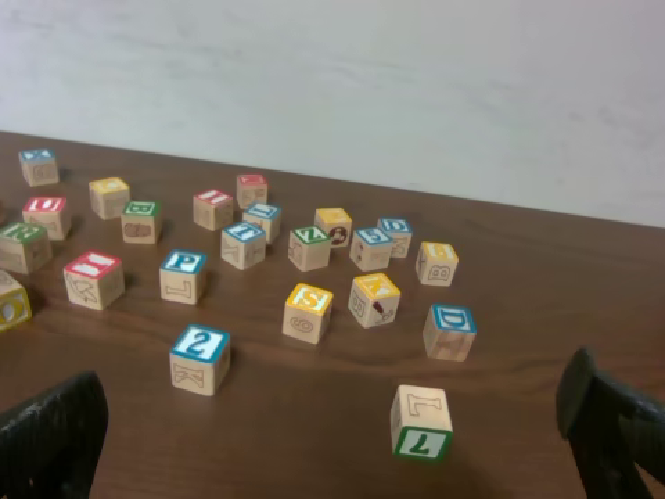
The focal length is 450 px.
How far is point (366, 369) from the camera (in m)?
0.330
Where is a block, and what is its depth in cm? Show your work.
Pixel: (201, 348)
Edge pixels: (191, 390), (209, 327)
Apparent size = sqrt((209 - 191)**2 + (390 - 327)**2) = 66 px
Real size ~ 4.1 cm
Distance from the camera = focal length * real size / apparent size = 450 * 4.1 / 66 = 28.0 cm
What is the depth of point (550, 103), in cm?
55.4
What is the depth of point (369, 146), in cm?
59.3
